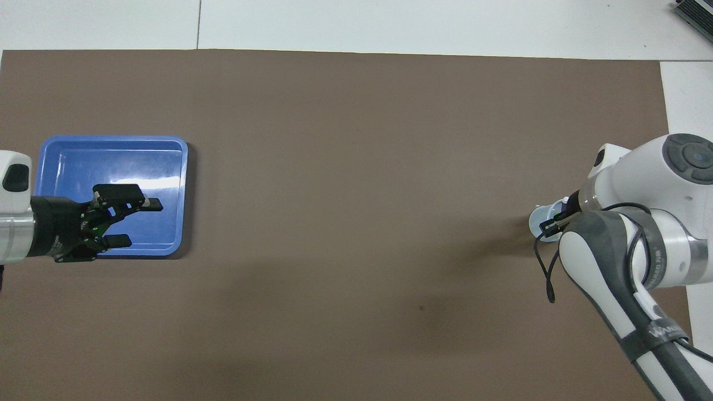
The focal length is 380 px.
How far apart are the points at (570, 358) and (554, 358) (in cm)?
3.4
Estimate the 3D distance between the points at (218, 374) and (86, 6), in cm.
94.1
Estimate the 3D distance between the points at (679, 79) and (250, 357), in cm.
120.4
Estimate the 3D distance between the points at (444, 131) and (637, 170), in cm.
48.5
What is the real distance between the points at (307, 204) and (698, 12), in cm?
104.6
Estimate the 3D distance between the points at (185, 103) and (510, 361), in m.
0.942
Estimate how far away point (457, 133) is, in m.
0.911
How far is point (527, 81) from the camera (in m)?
0.929
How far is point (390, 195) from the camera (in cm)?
88.7
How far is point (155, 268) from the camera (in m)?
0.848
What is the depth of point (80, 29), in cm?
93.8
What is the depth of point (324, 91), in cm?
92.5
